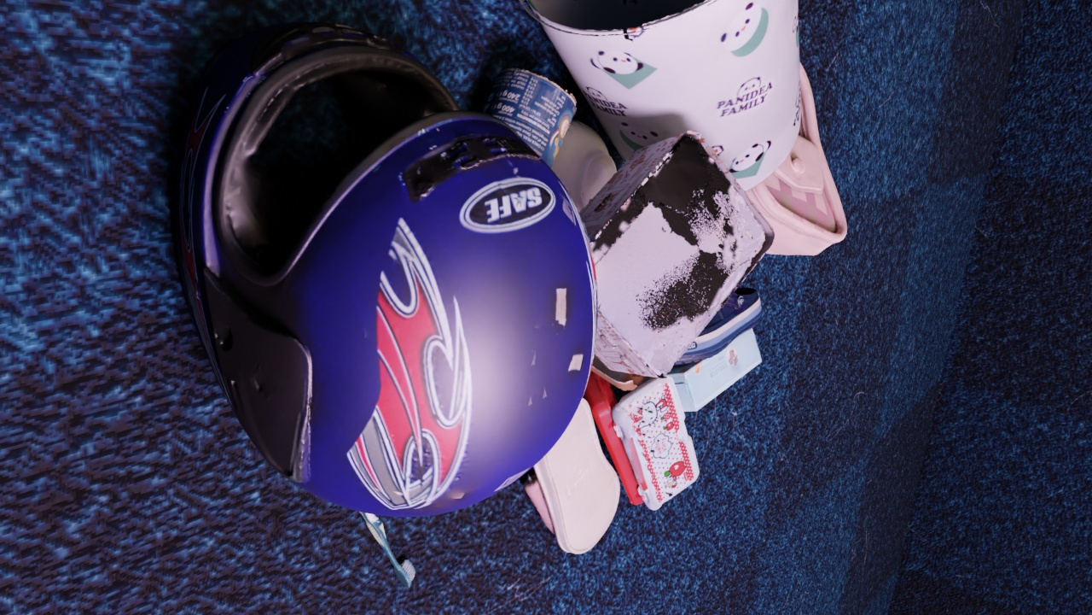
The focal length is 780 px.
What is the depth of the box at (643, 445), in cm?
91.7
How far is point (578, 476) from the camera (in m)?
0.85
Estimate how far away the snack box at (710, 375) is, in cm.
97.8
